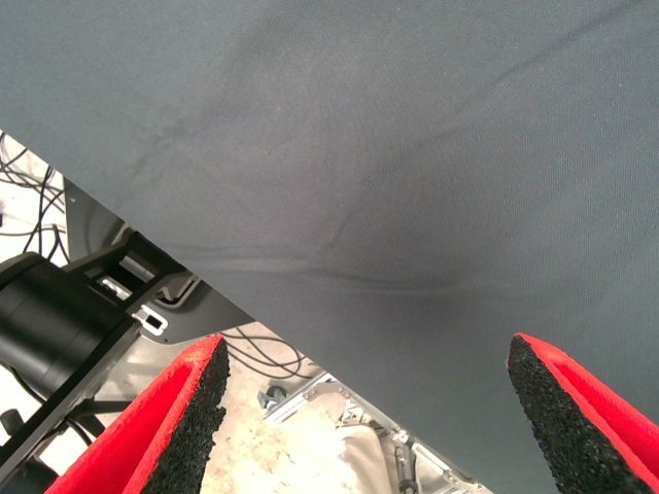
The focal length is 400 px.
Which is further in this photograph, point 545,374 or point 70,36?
point 70,36

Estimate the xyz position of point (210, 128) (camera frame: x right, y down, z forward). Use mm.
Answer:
(-68, -71, 222)

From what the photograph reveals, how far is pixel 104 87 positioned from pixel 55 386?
39.9 centimetres

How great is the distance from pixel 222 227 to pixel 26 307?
1.196ft

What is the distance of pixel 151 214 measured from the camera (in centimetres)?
24.6

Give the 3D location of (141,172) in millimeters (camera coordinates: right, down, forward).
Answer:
(-114, -49, 236)

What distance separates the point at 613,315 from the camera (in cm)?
24.4

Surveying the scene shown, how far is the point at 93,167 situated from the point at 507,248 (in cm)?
25.2

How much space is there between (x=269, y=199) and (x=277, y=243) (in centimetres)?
2.8

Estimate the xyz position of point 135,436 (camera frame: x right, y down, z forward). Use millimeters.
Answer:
(-35, 32, 70)

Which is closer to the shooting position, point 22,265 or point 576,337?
point 576,337

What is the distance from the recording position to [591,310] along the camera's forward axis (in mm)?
244

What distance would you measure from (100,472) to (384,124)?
0.19 metres

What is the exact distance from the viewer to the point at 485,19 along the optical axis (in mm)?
189

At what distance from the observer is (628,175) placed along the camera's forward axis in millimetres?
211

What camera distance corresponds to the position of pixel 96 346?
47.1cm

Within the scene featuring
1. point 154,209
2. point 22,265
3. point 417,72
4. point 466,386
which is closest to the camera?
point 417,72

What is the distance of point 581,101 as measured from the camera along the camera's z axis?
0.20 metres

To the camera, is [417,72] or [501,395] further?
[501,395]

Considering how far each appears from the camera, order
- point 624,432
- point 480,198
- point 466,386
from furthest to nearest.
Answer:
point 466,386, point 480,198, point 624,432

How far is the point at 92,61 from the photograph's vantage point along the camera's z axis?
212 millimetres

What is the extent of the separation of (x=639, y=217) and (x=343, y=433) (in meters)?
1.33

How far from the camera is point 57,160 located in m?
0.24
